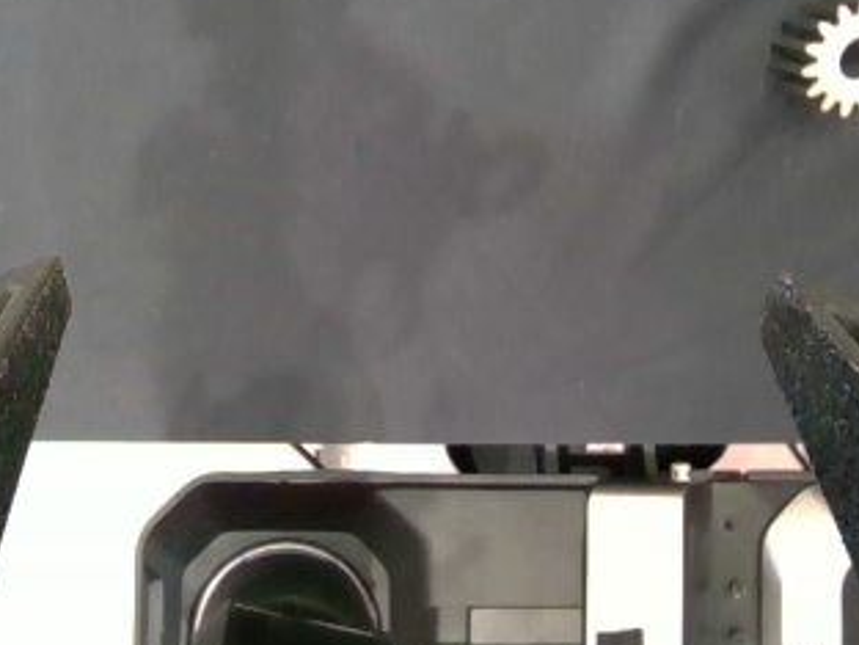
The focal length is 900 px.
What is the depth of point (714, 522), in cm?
48.8
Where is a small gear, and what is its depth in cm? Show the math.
Pixel: (841, 50)
Opposite edges: (843, 1), (843, 117)
Apparent span = 117 - 1 = 116 px
True span ≈ 4.1 cm
Distance = focal length × true span / apparent span = 900 × 4.1 / 116 = 31.8 cm
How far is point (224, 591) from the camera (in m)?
0.428
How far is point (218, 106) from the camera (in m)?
0.342
